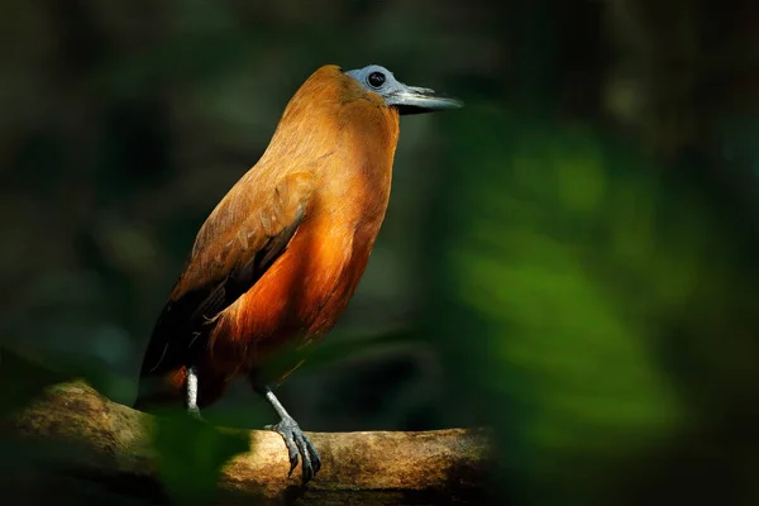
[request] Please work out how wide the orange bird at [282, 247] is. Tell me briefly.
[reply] It measures about 0.112 m.
